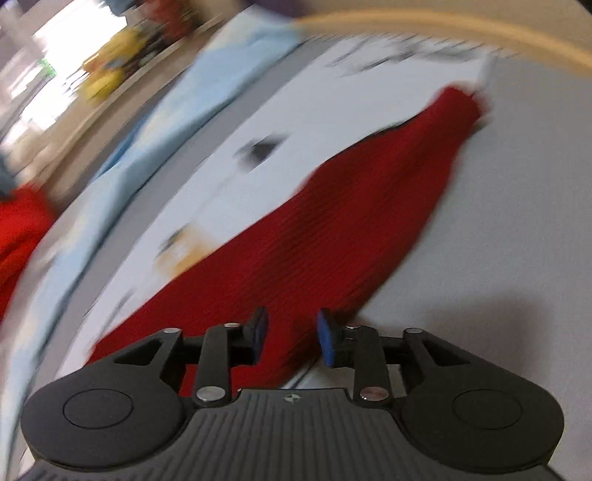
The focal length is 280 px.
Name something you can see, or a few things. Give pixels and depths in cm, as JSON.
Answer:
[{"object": "blue cloth", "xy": [177, 110], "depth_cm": 50.0}]

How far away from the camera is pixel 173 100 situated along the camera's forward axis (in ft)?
1.75

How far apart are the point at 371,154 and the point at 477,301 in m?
0.15

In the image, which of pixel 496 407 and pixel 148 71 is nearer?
pixel 496 407

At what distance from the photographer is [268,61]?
0.51 m

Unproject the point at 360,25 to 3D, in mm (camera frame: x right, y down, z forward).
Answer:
(142, -471, 430)

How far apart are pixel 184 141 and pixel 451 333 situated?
51.3 centimetres

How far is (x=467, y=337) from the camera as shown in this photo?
0.495ft

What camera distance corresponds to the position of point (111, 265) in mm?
374

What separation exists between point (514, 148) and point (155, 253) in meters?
0.43

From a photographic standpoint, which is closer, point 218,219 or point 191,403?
point 191,403

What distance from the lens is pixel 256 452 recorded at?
0.133ft

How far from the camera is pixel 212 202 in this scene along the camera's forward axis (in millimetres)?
332

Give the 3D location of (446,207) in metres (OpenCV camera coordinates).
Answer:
(0.127, -0.035, 0.204)

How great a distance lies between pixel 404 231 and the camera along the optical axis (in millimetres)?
197

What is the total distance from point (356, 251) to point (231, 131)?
0.32 metres

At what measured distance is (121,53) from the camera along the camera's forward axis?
0.75 metres

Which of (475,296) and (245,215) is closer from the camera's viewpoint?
(475,296)
